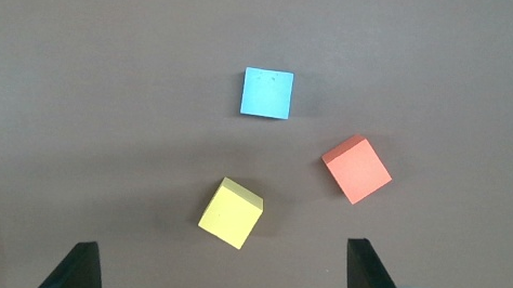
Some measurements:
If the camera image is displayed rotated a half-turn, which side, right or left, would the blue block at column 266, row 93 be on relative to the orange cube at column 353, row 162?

right

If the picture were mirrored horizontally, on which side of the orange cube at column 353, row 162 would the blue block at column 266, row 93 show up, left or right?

right

